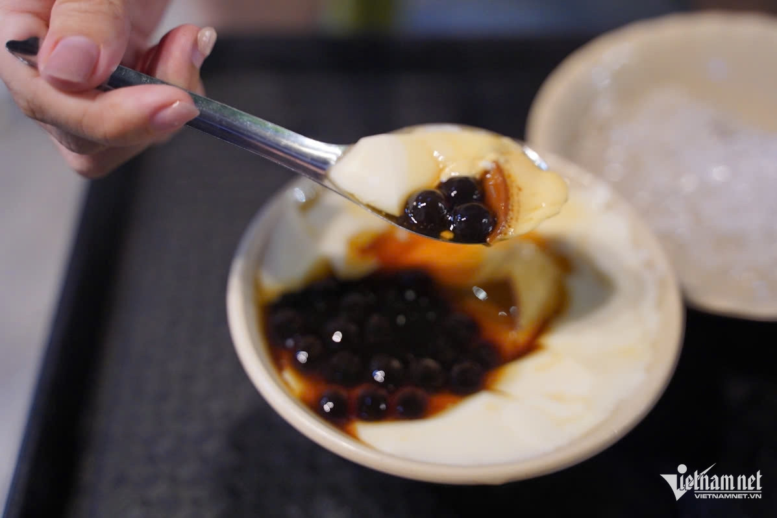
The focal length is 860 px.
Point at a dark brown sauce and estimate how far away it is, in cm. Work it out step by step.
Position in the image: (396, 333)
Edge pixels: (272, 356), (562, 300)
Span in the image = √((562 - 272)² + (356 - 300)²) = 295 px
Physical span ≈ 8.7 cm
Depth = focal length × physical span / span in the image = 860 × 8.7 / 295 = 25.4 cm
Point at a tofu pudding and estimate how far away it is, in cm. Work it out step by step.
Position in the image: (462, 327)
Edge pixels: (257, 320), (677, 333)
Span in the image = √((677 - 257)² + (333 - 320)²) = 420 px
Physical span ≈ 12.5 cm
Depth = focal length × physical span / span in the image = 860 × 12.5 / 420 = 25.6 cm
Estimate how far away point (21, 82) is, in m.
0.218
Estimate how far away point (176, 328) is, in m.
0.306
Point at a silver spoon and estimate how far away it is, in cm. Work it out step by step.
Position in the image: (243, 130)
Edge pixels: (5, 45), (545, 165)
Span in the image = √((545 - 5)² + (165 - 45)²) = 553 px
Physical span ≈ 15.0 cm
Depth = focal length × physical span / span in the image = 860 × 15.0 / 553 = 23.3 cm
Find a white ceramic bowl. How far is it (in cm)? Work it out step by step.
Position in the image: (429, 470)
Edge pixels: (236, 349), (668, 378)
Span in the image = √((668 - 236)² + (378 - 349)²) = 433 px
Physical span ≈ 11.8 cm
Depth = focal length × physical span / span in the image = 860 × 11.8 / 433 = 23.4 cm
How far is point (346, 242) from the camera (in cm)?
27.6
